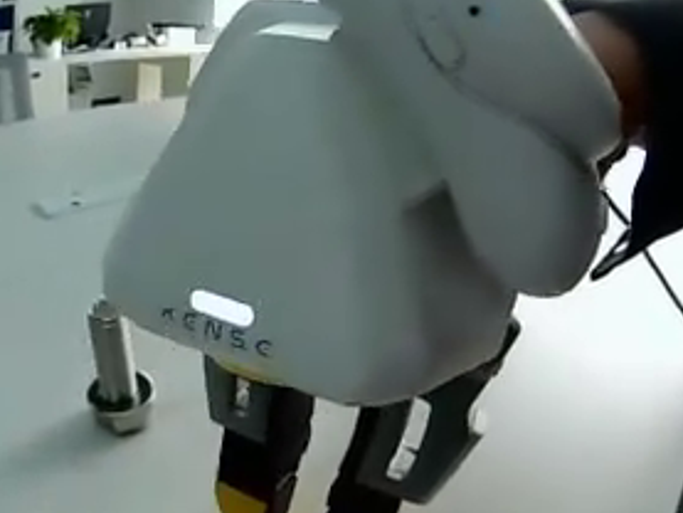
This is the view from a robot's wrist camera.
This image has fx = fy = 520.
true distance the spot at x=346, y=164 to the spot at x=553, y=467 (cm) ... 26.6
the spot at x=457, y=257 to the spot at x=390, y=215 dist (cm) ... 1.3
the spot at x=654, y=302 observed depth (cm) ... 49.9
3D distance between the spot at x=181, y=245 and the spot at x=654, y=302 (cm) ... 56.4
nearer of the spot at x=437, y=395 and the spot at x=181, y=245 ... spot at x=181, y=245
depth at the spot at x=346, y=164 (cm) ... 6.5
the spot at x=457, y=257 vs the spot at x=553, y=467 farther ... spot at x=553, y=467
distance from camera to the spot at x=390, y=215 (cm) ... 6.5
